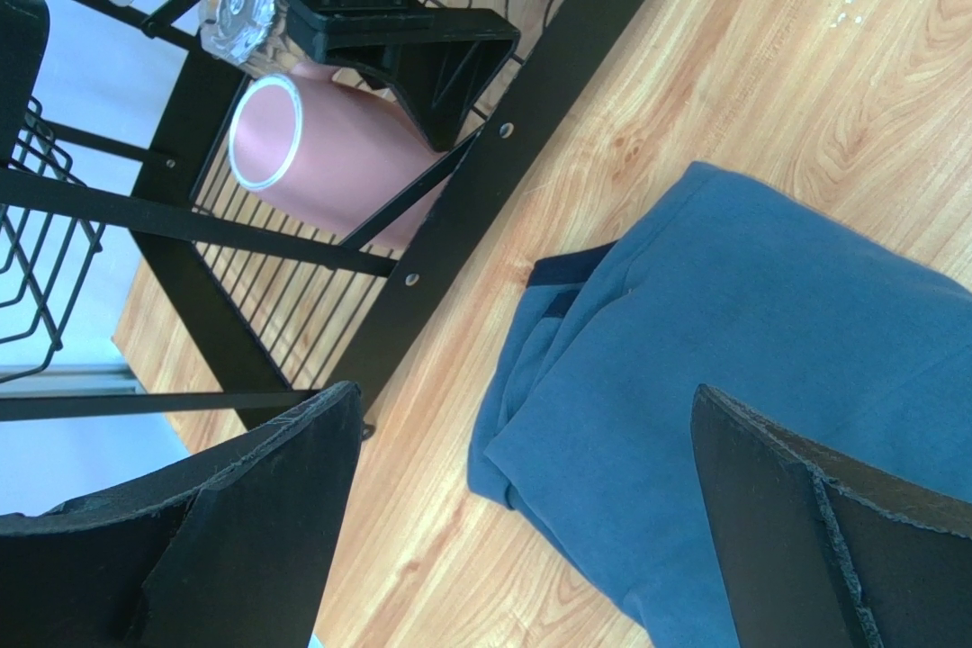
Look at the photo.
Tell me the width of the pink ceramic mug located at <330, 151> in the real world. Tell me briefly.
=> Around 3.5 inches, I'd say.
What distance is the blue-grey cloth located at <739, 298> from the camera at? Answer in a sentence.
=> I'd estimate 9.8 inches.
